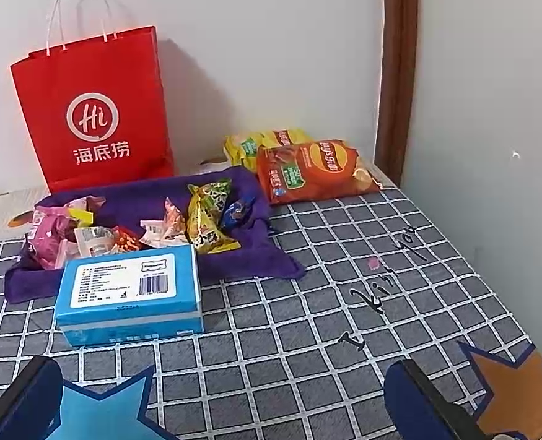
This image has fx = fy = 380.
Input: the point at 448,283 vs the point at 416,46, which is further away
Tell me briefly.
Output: The point at 416,46, by depth.
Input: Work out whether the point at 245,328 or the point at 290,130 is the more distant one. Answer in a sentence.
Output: My answer is the point at 290,130.
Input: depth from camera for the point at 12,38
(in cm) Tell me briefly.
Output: 50.7 cm or so.
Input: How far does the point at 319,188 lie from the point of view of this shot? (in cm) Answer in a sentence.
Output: It's about 59.9 cm away.
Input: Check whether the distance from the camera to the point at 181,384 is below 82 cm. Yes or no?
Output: yes
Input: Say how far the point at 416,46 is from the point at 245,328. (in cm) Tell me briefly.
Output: Looks like 64.4 cm.
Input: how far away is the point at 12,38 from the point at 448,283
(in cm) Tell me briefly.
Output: Somewhere around 79.7 cm.
